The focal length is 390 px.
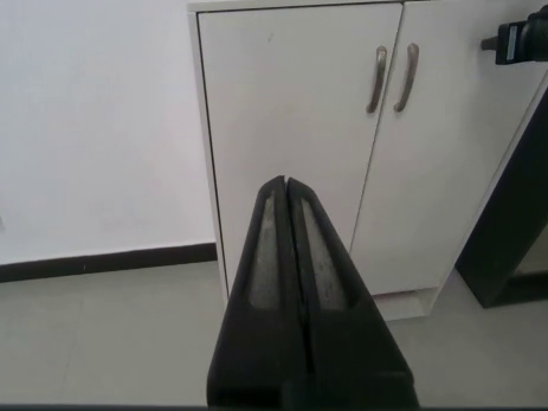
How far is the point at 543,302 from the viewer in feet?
3.226

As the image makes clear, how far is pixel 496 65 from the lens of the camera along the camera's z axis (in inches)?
20.02

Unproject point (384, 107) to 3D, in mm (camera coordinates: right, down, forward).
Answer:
(141, -126, 511)

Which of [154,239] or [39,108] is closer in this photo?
[39,108]

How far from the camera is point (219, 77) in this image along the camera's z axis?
0.433 metres

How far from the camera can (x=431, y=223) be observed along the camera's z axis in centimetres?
69.5

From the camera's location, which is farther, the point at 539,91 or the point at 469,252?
the point at 469,252

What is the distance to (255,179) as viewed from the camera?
54.4 centimetres

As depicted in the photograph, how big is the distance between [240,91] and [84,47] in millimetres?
363

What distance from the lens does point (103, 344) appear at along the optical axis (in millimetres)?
857

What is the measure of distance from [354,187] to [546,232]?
44.9 centimetres

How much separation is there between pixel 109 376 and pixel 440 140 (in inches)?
30.70

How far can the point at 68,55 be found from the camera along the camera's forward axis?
64.2cm

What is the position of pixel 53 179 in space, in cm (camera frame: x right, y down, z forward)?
(-46.1, -5.5, 79.3)

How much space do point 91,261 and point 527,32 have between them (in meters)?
0.956

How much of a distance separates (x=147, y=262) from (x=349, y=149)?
2.161 ft

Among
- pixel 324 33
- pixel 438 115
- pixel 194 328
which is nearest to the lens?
pixel 324 33

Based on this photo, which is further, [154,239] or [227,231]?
[154,239]

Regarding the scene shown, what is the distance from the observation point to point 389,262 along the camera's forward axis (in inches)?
29.75

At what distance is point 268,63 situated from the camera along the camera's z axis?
0.434 metres

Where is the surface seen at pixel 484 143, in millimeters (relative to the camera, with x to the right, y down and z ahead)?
(312, -91, 595)

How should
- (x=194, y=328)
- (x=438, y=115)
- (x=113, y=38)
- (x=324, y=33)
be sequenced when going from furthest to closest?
(x=194, y=328) → (x=113, y=38) → (x=438, y=115) → (x=324, y=33)

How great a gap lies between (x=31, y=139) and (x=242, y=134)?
49.0cm
